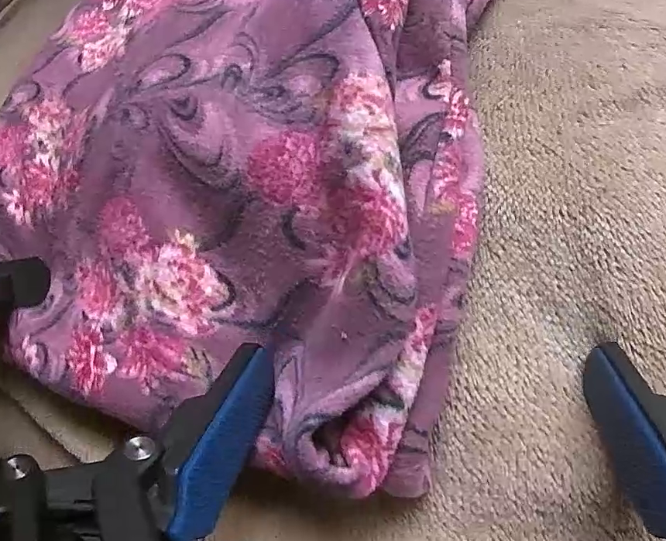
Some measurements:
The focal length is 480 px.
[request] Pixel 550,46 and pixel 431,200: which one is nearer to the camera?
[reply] Pixel 431,200 is in front.
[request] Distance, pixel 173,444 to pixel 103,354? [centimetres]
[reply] roughly 5.1 centimeters
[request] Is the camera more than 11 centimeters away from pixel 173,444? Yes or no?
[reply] no
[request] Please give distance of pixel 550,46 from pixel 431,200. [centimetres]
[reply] About 8.9 centimeters apart.
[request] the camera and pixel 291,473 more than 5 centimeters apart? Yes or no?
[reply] yes
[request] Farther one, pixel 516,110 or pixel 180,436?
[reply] It would be pixel 516,110.
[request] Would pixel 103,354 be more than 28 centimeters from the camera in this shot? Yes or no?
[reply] no
